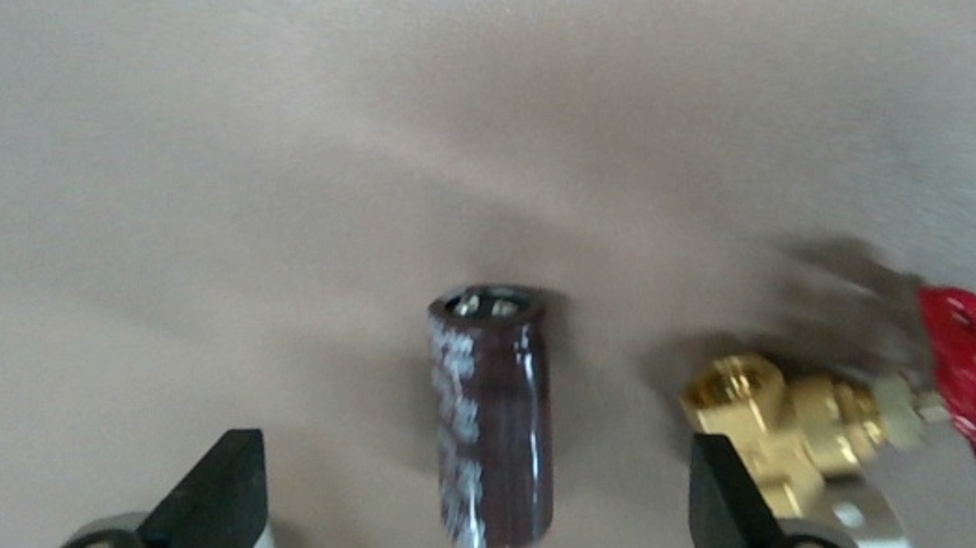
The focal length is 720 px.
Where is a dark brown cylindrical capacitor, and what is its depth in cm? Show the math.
Position in the image: (489, 363)
Opposite edges: (438, 422), (550, 415)
Size in pixels = √((550 − 438)² + (422 − 415)²) = 112 px
Real size ≈ 2.8 cm
Depth = focal length × real size ÷ size in pixels = 720 × 2.8 ÷ 112 = 18.0 cm
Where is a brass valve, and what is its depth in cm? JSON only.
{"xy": [807, 431], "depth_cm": 16.8}
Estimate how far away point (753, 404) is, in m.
0.170
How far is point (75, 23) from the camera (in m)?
0.184
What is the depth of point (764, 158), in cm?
18.0
